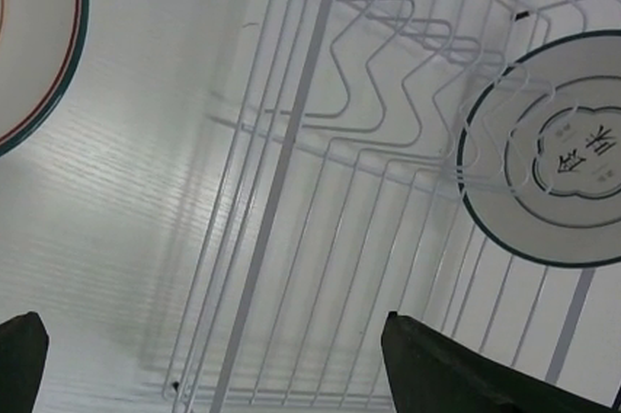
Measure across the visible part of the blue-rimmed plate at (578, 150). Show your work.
Actual size ≈ 17.9 cm
Edge pixels: (577, 35), (577, 266)
Size in the image = 266 − 35 = 231 px
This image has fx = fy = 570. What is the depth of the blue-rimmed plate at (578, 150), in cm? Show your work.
Depth = focal length × actual size / size in the image = 570 × 17.9 / 231 = 44.2 cm
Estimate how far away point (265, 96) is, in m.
0.395
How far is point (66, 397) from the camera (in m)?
0.378
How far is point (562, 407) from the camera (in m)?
0.082
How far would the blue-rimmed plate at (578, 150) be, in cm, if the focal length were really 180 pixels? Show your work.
Depth = focal length × actual size / size in the image = 180 × 17.9 / 231 = 13.9 cm
